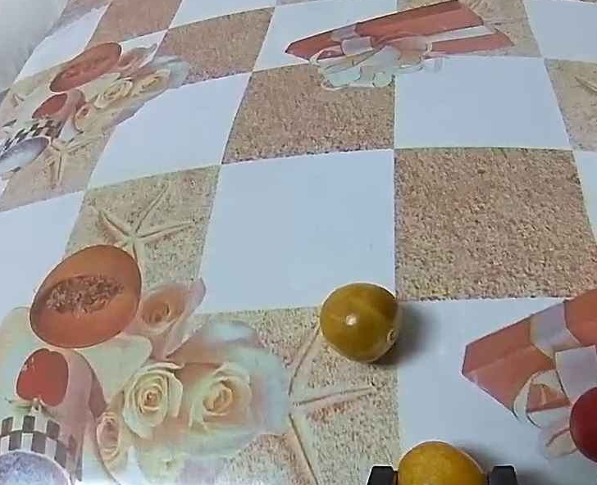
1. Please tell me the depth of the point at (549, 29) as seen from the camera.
The estimated depth of the point at (549, 29) from the camera is 215 millimetres.
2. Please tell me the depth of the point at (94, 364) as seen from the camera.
The estimated depth of the point at (94, 364) from the camera is 162 millimetres.
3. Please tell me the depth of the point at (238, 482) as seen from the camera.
The estimated depth of the point at (238, 482) from the camera is 128 millimetres.
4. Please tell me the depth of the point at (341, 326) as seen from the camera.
The estimated depth of the point at (341, 326) from the camera is 129 millimetres.
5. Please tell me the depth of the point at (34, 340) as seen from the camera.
The estimated depth of the point at (34, 340) from the camera is 176 millimetres.
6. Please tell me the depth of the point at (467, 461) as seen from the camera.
The estimated depth of the point at (467, 461) from the camera is 102 millimetres.
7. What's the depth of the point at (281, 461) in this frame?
The distance between the lens and the point at (281, 461) is 129 millimetres.
